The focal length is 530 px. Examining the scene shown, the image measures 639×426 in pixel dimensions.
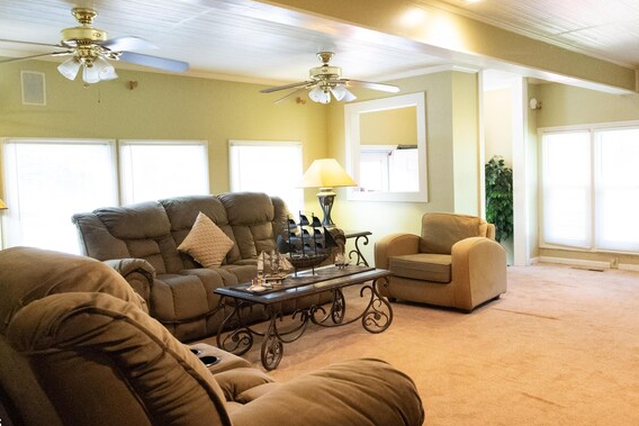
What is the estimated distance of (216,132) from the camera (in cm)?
611

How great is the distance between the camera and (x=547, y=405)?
9.47 ft

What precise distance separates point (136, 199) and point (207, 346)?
325 cm

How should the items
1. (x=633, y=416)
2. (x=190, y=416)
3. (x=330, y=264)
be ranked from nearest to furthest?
(x=190, y=416)
(x=633, y=416)
(x=330, y=264)

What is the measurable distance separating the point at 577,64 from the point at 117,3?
168 inches

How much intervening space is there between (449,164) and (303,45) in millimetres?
2234

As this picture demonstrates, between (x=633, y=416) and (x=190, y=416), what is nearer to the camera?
(x=190, y=416)

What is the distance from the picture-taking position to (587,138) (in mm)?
6941

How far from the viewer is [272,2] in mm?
2721

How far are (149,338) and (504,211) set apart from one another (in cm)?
697

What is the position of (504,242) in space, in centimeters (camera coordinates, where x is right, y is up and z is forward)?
(269, -42, 771)

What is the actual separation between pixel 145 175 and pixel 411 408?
4.49 metres

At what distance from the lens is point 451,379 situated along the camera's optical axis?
330 centimetres

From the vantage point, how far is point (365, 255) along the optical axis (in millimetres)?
7046

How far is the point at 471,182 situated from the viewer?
6.23m

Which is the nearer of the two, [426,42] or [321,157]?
[426,42]

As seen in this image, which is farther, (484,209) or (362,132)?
(362,132)

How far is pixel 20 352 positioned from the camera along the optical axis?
1114 millimetres

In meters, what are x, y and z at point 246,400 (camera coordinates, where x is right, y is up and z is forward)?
(-0.26, -0.67, 1.91)

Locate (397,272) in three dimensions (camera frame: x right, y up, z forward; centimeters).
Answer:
(76, -58, 519)

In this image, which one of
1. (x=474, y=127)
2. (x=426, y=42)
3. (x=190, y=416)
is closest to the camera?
(x=190, y=416)

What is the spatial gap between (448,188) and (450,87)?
1132mm

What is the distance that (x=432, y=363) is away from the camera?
359cm
